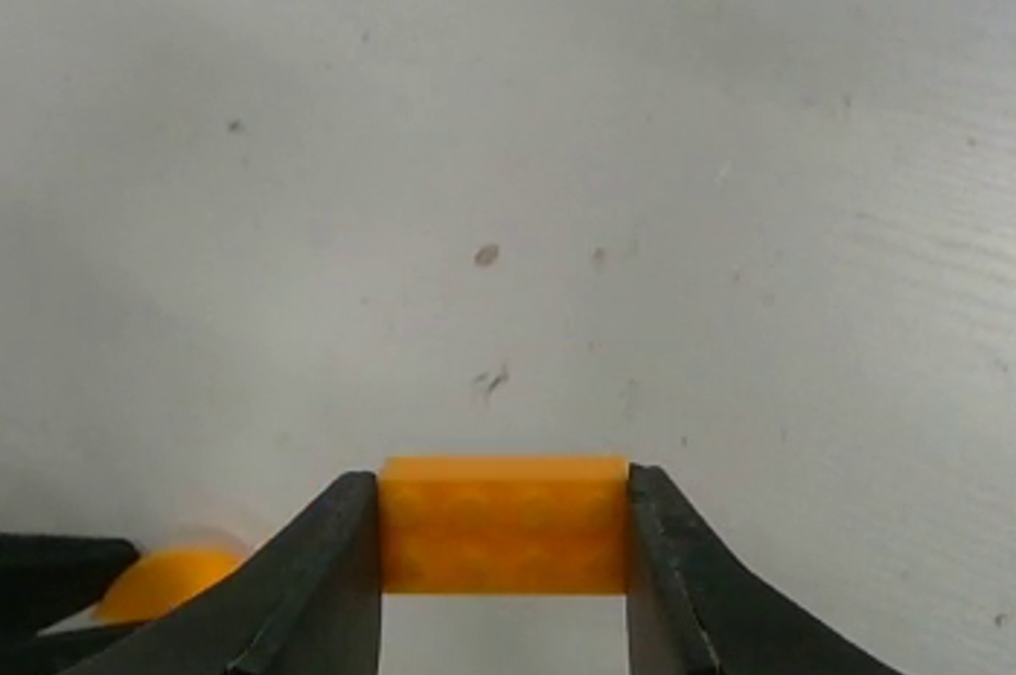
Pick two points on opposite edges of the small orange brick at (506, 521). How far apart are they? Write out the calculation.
Real size ≈ 1.7 cm
Edges: (506, 458), (506, 594)
Apparent size = 594 - 458 = 136 px
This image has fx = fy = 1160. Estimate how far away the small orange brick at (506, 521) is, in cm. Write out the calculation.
Distance from the camera = focal length * real size / apparent size = 1160 * 1.7 / 136 = 14.5 cm
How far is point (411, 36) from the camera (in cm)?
25.4
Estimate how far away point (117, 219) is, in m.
0.273
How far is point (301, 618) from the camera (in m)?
0.098
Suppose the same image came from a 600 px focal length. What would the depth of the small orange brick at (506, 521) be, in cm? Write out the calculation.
Distance from the camera = focal length * real size / apparent size = 600 * 1.7 / 136 = 7.5 cm
